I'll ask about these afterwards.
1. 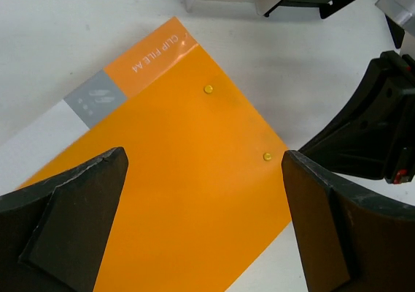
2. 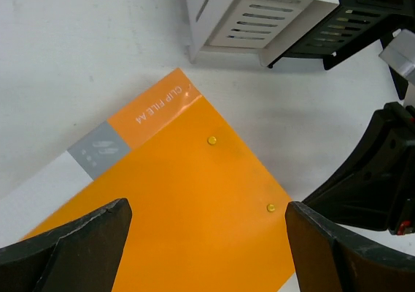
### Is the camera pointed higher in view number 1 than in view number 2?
no

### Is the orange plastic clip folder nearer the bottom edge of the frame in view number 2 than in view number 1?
yes

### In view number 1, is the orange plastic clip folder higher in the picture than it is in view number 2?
yes

